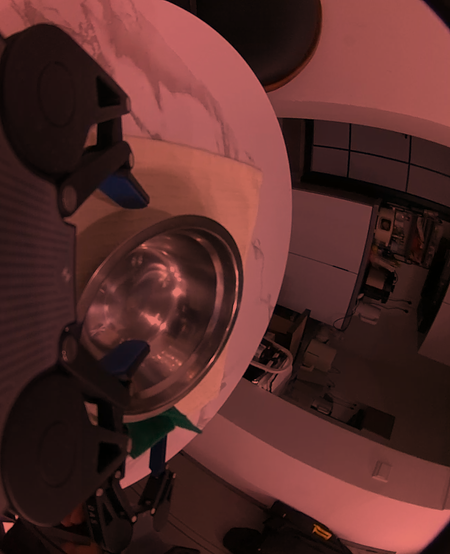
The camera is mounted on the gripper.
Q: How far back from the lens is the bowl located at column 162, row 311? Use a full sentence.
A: The distance between the camera and the bowl located at column 162, row 311 comes out to 8.1in.
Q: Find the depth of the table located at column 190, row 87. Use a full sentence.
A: The table located at column 190, row 87 has a depth from the camera of 6.3in.
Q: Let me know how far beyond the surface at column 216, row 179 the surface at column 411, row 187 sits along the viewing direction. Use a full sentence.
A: Compared with the surface at column 216, row 179, the surface at column 411, row 187 is farther from the lens by 49.1in.
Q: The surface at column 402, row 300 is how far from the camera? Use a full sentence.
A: The distance between the lens and the surface at column 402, row 300 is 70.6in.
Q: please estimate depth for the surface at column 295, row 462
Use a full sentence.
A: The surface at column 295, row 462 sits 32.8in from the camera.
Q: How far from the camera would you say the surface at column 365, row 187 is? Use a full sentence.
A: Relative to the camera, the surface at column 365, row 187 sits at a depth of 69.1in.
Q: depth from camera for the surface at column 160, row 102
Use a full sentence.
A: Relative to the camera, the surface at column 160, row 102 sits at a depth of 5.9in.
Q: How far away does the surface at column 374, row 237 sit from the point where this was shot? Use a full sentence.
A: The distance from the camera to the surface at column 374, row 237 is 58.2in.
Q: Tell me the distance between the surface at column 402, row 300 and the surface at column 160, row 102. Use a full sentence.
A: The distance separating the surface at column 402, row 300 and the surface at column 160, row 102 is roughly 97.1in.
